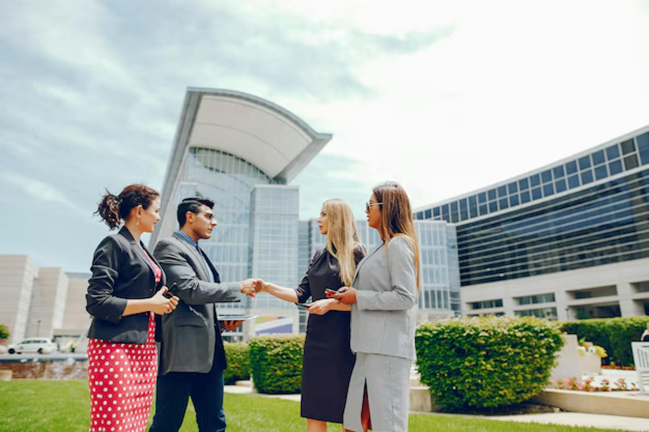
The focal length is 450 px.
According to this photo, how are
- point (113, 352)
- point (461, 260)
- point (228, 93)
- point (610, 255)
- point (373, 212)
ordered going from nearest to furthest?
point (113, 352)
point (373, 212)
point (228, 93)
point (610, 255)
point (461, 260)

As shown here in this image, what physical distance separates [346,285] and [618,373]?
47.5 ft

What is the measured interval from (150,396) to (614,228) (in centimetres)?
5141

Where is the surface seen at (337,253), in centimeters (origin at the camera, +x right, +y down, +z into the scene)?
(9, 26, 306)

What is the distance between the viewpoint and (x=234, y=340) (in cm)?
4456

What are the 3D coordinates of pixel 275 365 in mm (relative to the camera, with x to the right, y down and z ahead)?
(-1124, 3477, 10453)

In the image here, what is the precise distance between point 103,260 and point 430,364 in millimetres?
5758

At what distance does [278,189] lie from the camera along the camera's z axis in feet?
152

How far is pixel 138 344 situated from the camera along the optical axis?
2410mm

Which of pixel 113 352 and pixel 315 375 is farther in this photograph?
pixel 315 375

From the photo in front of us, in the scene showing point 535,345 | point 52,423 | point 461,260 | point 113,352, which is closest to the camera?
point 113,352

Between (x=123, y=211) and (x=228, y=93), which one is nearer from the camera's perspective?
(x=123, y=211)

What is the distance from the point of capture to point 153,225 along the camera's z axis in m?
2.79

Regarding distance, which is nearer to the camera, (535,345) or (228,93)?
(535,345)

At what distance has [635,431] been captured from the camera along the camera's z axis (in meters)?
4.79

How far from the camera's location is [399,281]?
2.44 m

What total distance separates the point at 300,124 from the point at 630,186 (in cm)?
3270

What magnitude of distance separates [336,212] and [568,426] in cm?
419

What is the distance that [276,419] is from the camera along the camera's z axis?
5879 millimetres

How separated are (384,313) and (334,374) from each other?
54cm

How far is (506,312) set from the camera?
54094mm

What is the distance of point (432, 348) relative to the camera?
6.96 m

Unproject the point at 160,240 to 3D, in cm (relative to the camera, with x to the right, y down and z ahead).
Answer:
(-107, 16, 294)
